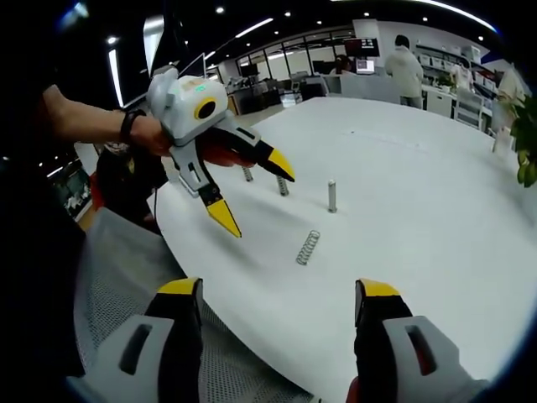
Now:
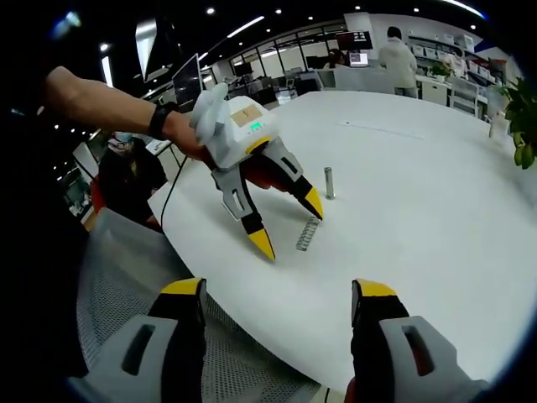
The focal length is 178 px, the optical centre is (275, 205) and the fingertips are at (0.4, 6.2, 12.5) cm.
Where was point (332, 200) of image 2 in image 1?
[334, 213]
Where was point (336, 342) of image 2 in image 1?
[333, 346]
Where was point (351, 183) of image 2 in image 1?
[353, 196]
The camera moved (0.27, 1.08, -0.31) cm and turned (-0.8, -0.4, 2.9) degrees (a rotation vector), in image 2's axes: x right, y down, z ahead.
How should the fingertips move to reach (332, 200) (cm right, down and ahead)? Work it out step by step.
Match in image 1: (334, 213)
Lens distortion: small
With the camera's turn undone = (334, 213) rotated by (0.8, 0.4, -2.9) degrees = (336, 207)
Disparity in y = 207 - 200 = 7 px, too small to triangulate
Estimated depth: about 29.2 cm
Right of the camera: about 9.7 cm
Down from the camera: about -0.9 cm
Offset = (right, down, depth) - fingertips = (9.7, -0.9, 29.2) - (0.4, 6.2, 12.5) = (9.3, -7.1, 16.7) cm
Would the fingertips close on that exact spot? no
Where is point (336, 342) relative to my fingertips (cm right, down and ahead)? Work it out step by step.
Match in image 1: (333, 346)
Lens distortion: too large to triangulate
Estimated depth: about 14.1 cm
Right of the camera: about 6.6 cm
Down from the camera: about 14.8 cm
Offset = (right, down, depth) - fingertips = (6.6, 14.8, 14.1) - (0.4, 6.2, 12.5) = (6.2, 8.6, 1.6) cm
Would the fingertips close on that exact spot? no
